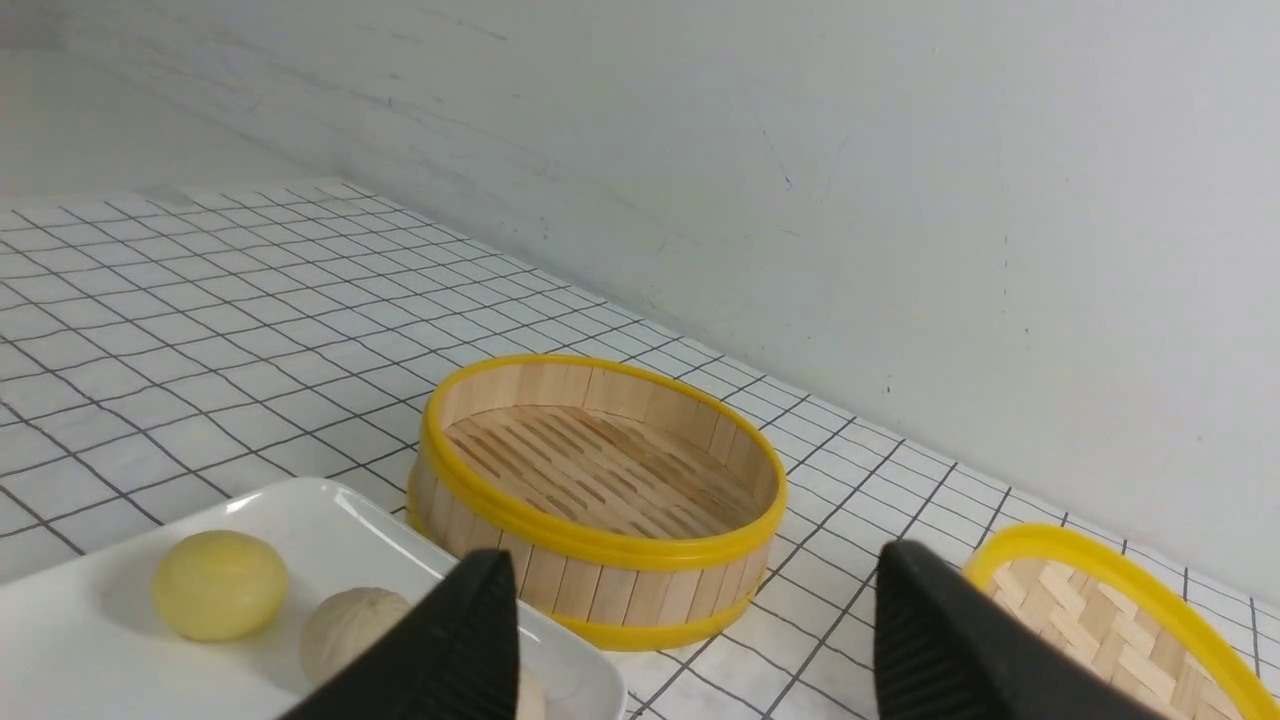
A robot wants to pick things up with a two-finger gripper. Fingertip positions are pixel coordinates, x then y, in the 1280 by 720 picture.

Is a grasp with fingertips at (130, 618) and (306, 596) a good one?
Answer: Yes

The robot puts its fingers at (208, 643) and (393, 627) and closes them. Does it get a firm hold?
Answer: No

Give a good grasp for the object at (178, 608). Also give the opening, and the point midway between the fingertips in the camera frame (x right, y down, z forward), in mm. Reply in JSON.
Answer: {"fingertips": [[124, 611], [311, 590]], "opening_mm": 77, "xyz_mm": [-199, 102, 415]}

